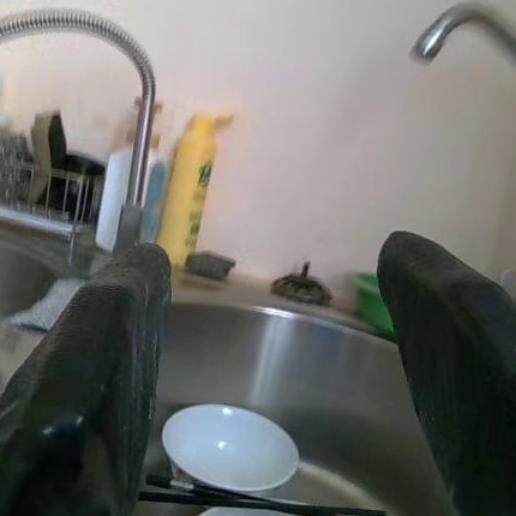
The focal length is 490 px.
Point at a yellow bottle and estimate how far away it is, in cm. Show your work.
Pixel: (187, 192)
Opposite edges: (170, 181), (205, 190)
Apparent size = √((205 − 170)² + (190 − 181)²) = 36 px
Real size ≈ 4.5 cm
Depth = focal length × real size ÷ apparent size = 490 × 4.5 ÷ 36 = 61.2 cm
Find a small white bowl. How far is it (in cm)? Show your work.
Pixel: (229, 448)
Opposite edges: (164, 430), (297, 465)
Apparent size = √((297 − 164)² + (465 − 430)²) = 138 px
Real size ≈ 13.5 cm
Depth = focal length × real size ÷ apparent size = 490 × 13.5 ÷ 138 = 47.9 cm
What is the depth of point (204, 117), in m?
0.613
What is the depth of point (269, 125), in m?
0.632
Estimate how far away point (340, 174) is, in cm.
62.9
